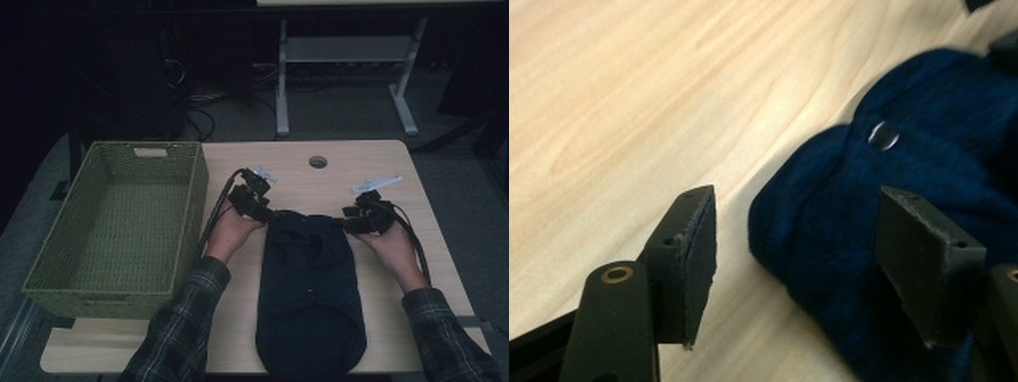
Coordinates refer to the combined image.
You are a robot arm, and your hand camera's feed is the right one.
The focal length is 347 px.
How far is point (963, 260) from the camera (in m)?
0.069
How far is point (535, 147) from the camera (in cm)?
16.5
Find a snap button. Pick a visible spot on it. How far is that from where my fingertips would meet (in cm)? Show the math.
Where the fingertips would meet: at (795, 213), depth ≈ 11.4 cm
Snap button: at (883, 136), depth ≈ 17.0 cm
Ahead = object depth − fingertip depth = 17.0 − 11.4 = 5.6 cm
Right of the fingertips ≈ 4.8 cm
Down from the fingertips ≈ -3.5 cm
Distance = √(ahead² + right² + down²) = √(5.6² + 4.8² + (-3.5)²) = 8.2 cm
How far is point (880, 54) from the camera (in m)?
0.201
